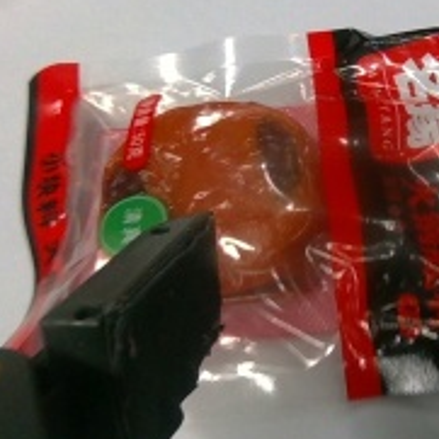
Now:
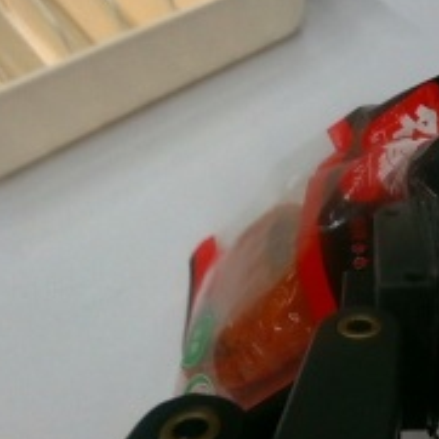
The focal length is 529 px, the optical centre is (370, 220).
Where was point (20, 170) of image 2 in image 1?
out of view
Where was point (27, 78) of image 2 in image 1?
out of view
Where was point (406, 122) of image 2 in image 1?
moved
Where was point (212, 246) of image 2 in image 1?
[50, 66]
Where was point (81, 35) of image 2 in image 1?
out of view
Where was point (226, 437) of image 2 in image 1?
on the gripper
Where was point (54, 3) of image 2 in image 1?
out of view
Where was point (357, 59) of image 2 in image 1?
out of view
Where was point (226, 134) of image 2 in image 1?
out of view
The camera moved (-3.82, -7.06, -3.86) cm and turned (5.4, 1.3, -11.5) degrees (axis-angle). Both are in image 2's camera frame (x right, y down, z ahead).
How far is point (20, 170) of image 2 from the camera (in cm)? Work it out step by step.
Match in image 1: out of view, so can't triangulate
Depth by eye ≈ 24.9 cm
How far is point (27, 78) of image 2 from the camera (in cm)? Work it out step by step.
Match in image 1: out of view, so can't triangulate
Depth by eye ≈ 21.1 cm
